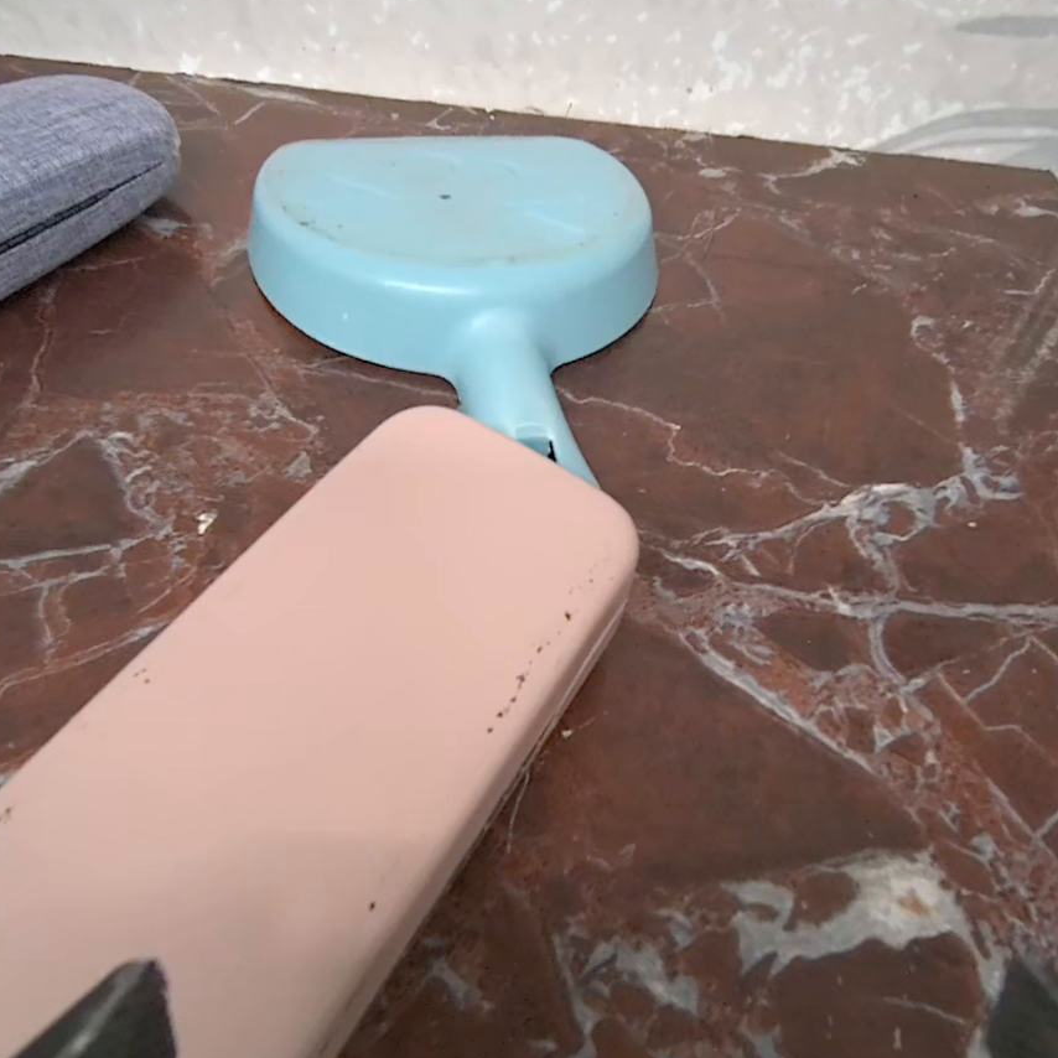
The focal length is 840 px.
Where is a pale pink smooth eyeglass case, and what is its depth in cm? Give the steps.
Pixel: (244, 818)
Opposite edges: (60, 732), (353, 1025)
Size in pixels = √((353 - 60)² + (1025 - 732)²) = 414 px
True size ≈ 6.9 cm
Depth = focal length × true size / size in pixels = 840 × 6.9 / 414 = 14.0 cm
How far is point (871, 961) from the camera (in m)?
0.172
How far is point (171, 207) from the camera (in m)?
0.307
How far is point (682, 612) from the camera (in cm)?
22.1
